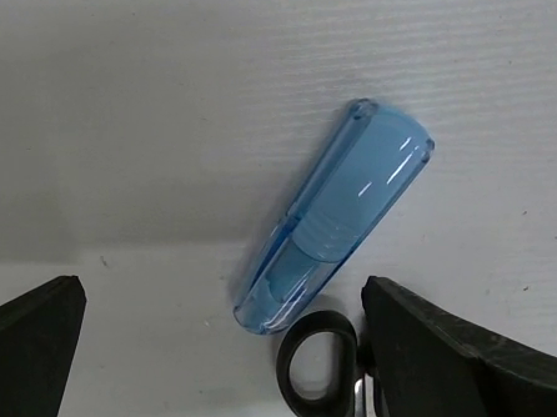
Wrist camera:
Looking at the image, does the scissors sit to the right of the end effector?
Yes.
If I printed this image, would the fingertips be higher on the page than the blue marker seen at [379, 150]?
No.
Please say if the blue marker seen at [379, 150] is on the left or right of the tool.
Right.
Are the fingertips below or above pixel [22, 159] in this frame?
Below.
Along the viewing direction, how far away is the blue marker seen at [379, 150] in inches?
Roughly 5 in.
